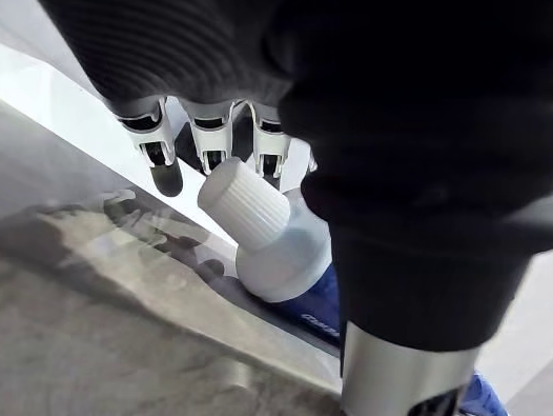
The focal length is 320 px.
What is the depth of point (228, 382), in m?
0.074
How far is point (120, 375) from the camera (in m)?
0.067
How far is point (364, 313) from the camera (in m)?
0.063
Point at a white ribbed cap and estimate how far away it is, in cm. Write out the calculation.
Position in the image: (245, 205)
Endpoints: (211, 172), (278, 236)
Apparent size = sqrt((278 - 211)^2 + (236 - 172)^2) = 93 px
Actual size ≈ 3.4 cm
Distance from the camera = focal length * actual size / apparent size = 320 * 3.4 / 93 = 11.7 cm
